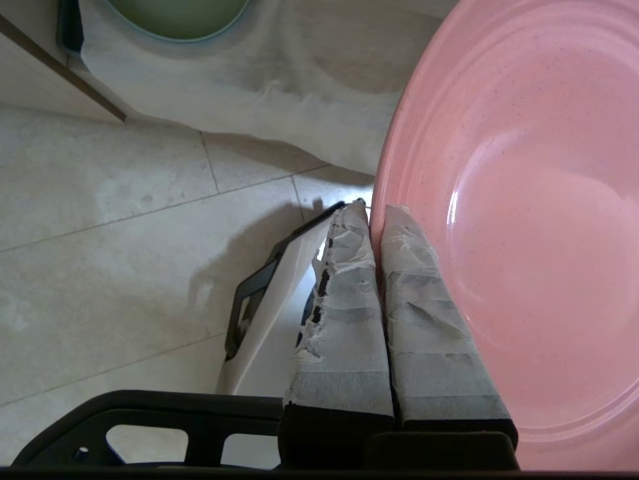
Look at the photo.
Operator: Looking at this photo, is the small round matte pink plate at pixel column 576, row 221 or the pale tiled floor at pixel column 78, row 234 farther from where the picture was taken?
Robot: The pale tiled floor
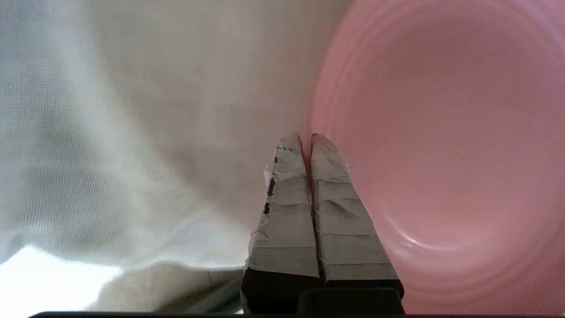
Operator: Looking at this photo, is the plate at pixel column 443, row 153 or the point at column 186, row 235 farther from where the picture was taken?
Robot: The plate at pixel column 443, row 153
